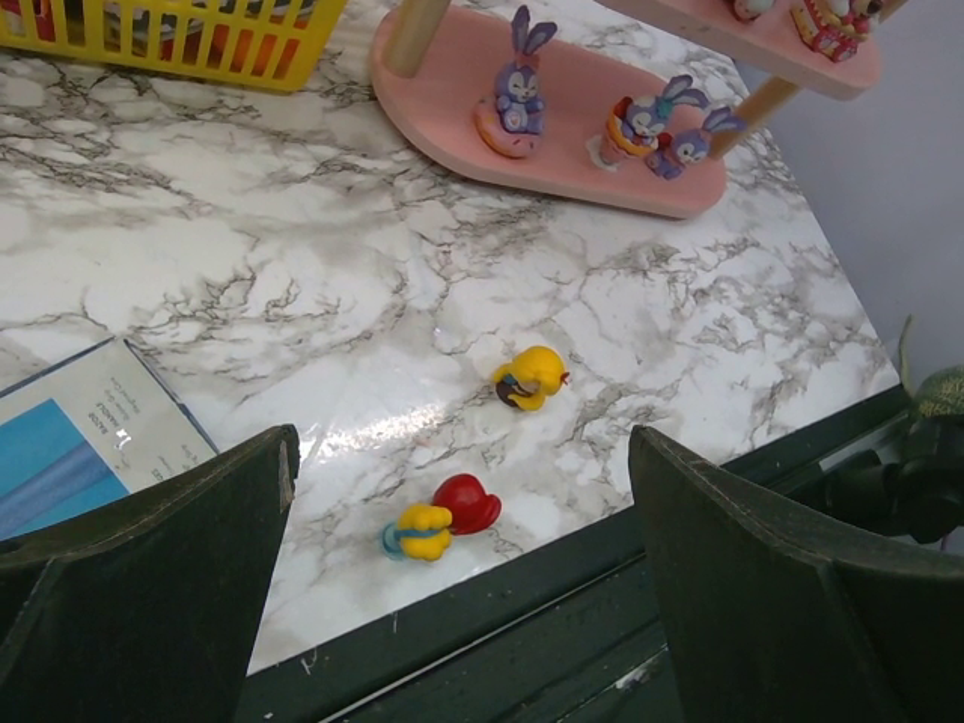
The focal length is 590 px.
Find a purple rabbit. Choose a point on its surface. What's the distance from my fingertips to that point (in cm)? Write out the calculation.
Where the fingertips would meet: at (460, 443), depth ≈ 14.9 cm
Purple rabbit: at (520, 106), depth ≈ 46.8 cm
Ahead = object depth − fingertip depth = 46.8 − 14.9 = 31.9 cm
Right of the fingertips ≈ 3.4 cm
Down from the fingertips ≈ -22.8 cm
Straight-line distance = √(ahead² + right² + down²) = √(31.9² + 3.4² + (-22.8)²) = 39.4 cm
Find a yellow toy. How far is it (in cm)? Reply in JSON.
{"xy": [533, 375], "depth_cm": 39.0}
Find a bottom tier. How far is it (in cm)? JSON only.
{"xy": [430, 106], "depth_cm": 46.2}
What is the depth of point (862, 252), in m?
0.766
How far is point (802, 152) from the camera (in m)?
0.804
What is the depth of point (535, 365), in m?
0.392
